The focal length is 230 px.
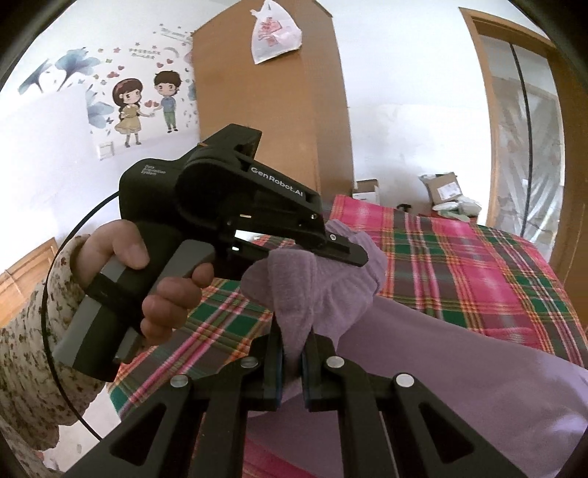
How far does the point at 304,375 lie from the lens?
0.072m

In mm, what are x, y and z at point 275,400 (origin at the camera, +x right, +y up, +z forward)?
(-5, -46, 62)

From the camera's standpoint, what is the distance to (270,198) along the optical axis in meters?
0.119

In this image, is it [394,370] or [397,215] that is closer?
[394,370]

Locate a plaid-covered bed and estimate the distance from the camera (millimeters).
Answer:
[478,257], 352 millimeters

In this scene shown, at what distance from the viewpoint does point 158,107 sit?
3.133 feet

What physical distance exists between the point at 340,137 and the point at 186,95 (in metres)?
1.042

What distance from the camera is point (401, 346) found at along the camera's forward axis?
0.206 metres

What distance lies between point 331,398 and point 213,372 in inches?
8.36

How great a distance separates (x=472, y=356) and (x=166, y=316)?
272 millimetres

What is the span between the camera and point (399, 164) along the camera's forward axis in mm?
1229

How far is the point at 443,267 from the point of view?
0.348 m

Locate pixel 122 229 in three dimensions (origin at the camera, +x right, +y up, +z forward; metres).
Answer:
(-0.092, 0.016, 0.097)

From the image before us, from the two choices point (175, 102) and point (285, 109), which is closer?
point (285, 109)

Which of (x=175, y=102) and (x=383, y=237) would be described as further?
(x=175, y=102)

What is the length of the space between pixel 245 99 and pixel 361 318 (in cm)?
119.5

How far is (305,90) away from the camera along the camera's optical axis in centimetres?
80.7

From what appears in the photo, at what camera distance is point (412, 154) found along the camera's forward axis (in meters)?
1.151
